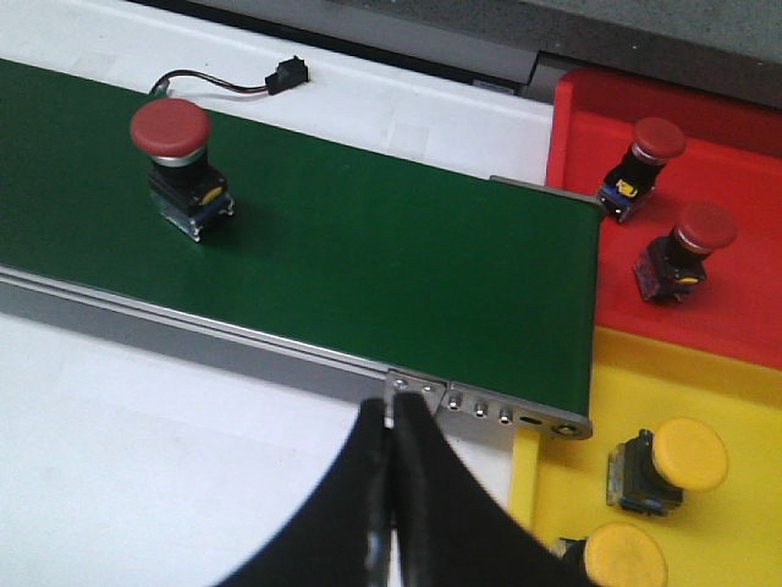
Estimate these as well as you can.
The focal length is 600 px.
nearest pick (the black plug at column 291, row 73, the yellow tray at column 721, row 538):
The yellow tray.
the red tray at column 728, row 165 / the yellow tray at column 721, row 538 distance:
318 millimetres.
